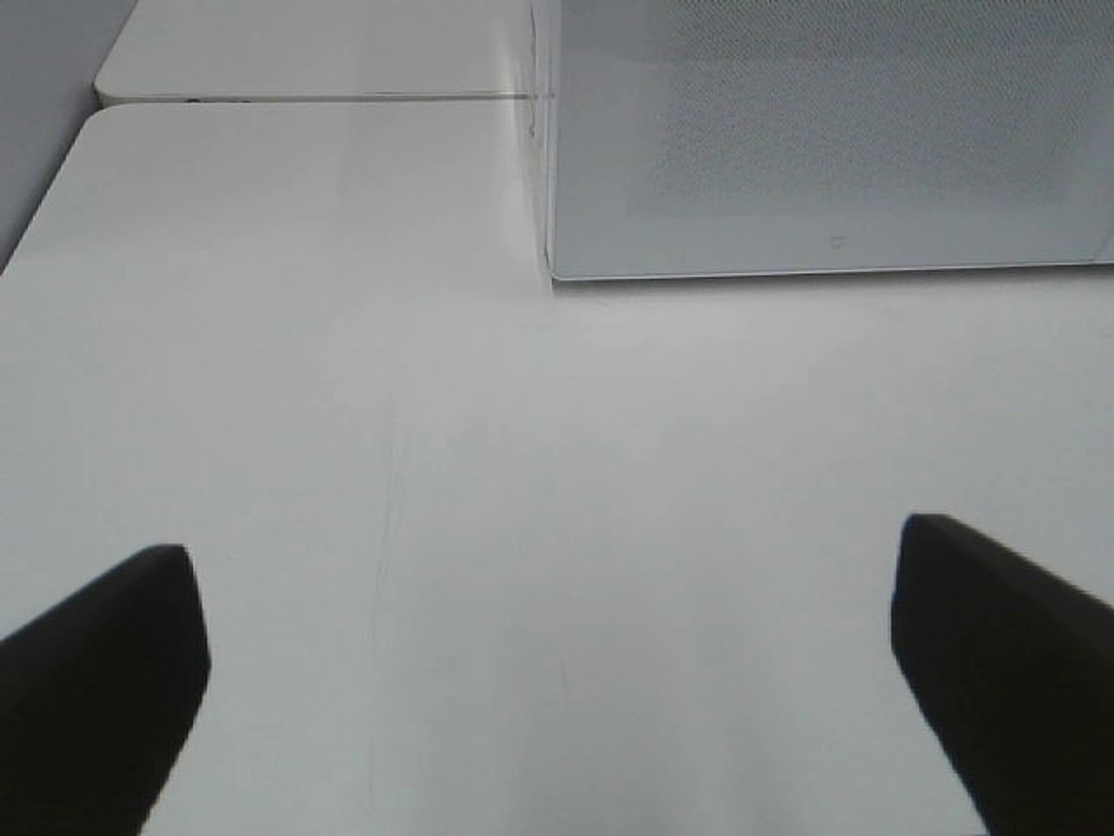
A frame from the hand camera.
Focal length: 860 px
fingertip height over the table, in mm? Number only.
260
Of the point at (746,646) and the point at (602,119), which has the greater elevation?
point at (602,119)
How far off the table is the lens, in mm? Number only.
370
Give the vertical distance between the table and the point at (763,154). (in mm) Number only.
103
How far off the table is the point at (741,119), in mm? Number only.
126
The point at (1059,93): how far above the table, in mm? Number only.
139
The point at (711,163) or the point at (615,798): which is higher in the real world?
point at (711,163)
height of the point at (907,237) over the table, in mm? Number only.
43
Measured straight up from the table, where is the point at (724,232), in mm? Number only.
49
